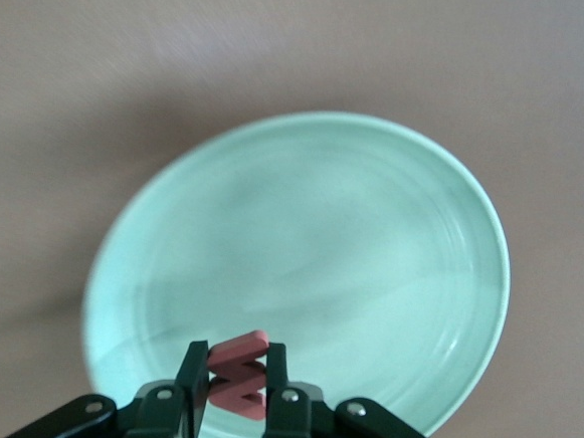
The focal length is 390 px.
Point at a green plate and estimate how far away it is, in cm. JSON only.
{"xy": [333, 232], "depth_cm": 18.5}
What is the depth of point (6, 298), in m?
0.18
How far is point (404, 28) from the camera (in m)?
0.17
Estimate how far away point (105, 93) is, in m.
0.16
